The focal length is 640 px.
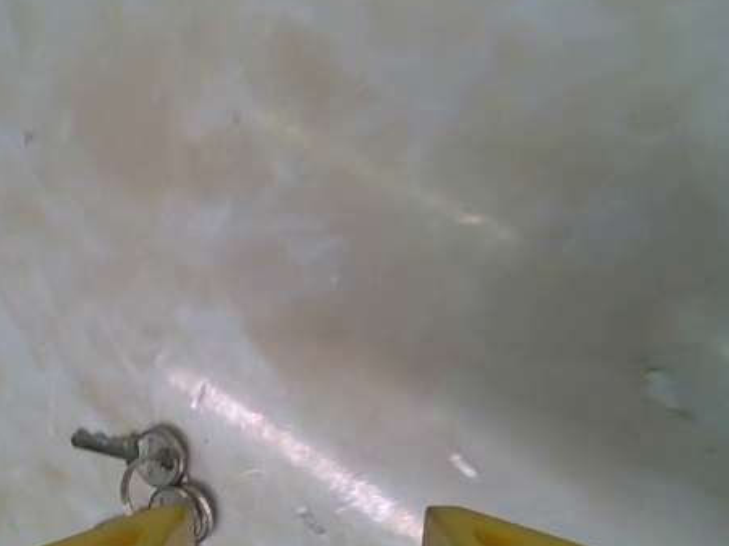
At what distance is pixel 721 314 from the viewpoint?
0.423 feet

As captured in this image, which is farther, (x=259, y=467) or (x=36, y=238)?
(x=36, y=238)

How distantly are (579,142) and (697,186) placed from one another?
2.4cm

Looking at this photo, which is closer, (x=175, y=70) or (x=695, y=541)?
(x=695, y=541)

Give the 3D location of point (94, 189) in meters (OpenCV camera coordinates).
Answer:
(-0.076, -0.023, 0.173)

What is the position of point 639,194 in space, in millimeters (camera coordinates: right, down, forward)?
(55, -16, 133)

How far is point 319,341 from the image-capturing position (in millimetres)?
154

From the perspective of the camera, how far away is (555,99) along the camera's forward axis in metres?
0.14

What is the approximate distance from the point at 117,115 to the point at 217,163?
0.04 metres

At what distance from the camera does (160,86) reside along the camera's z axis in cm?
16.6

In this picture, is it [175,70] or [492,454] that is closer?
[492,454]

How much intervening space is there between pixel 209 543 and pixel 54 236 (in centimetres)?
9.8

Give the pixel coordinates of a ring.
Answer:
(151, 461)

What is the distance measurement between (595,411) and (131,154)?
131 millimetres

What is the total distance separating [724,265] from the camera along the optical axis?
12.9 centimetres

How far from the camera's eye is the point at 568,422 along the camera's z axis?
13.8 cm

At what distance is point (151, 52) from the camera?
6.55 inches

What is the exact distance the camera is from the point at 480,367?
0.14 m
